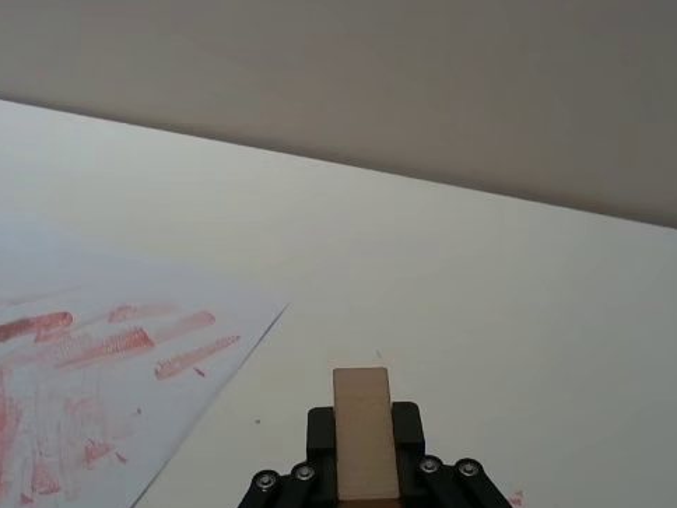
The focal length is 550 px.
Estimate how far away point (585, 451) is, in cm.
22.3
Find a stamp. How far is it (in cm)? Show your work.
Pixel: (364, 465)
Opposite edges: (334, 452), (395, 451)
Apparent span = √((395 - 334)² + (452 - 451)²) = 61 px
Real span ≈ 1.7 cm
Distance from the camera = focal length · real span / apparent span = 550 · 1.7 / 61 = 15.3 cm
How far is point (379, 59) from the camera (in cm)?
34.8
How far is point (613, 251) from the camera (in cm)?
31.7
